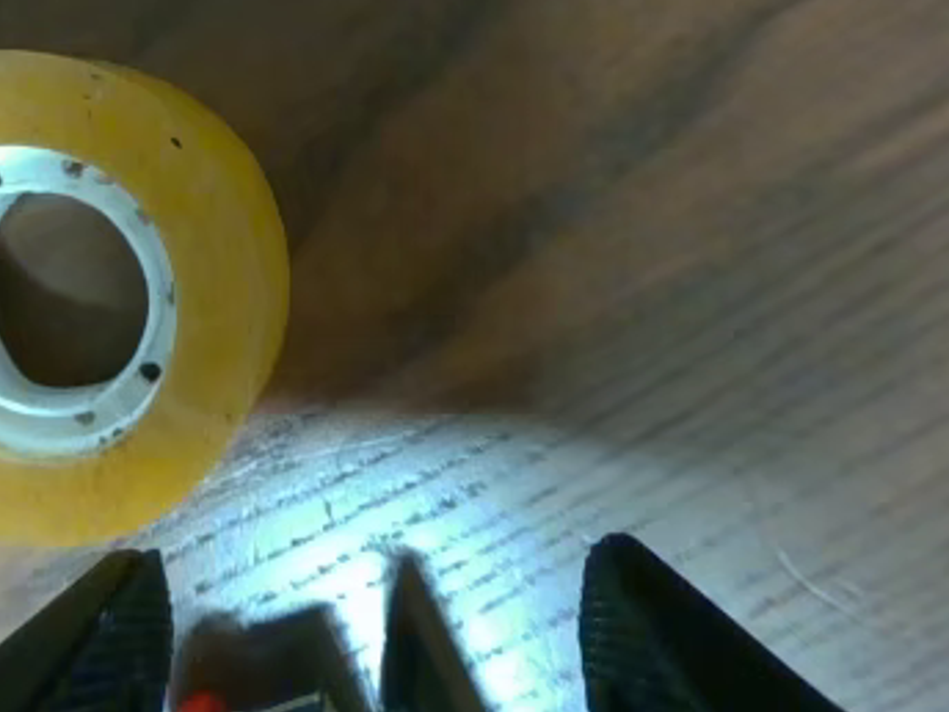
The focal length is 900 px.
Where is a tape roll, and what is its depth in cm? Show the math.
Location: (40, 462)
Endpoints: (1, 539), (69, 58)
Apparent size = √((69 - 1)² + (539 - 58)²) = 486 px
Real size ≈ 5.6 cm
Distance = focal length · real size / apparent size = 900 · 5.6 / 486 = 10.4 cm
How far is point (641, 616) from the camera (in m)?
0.075
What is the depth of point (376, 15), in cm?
10.8
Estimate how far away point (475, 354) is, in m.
0.115
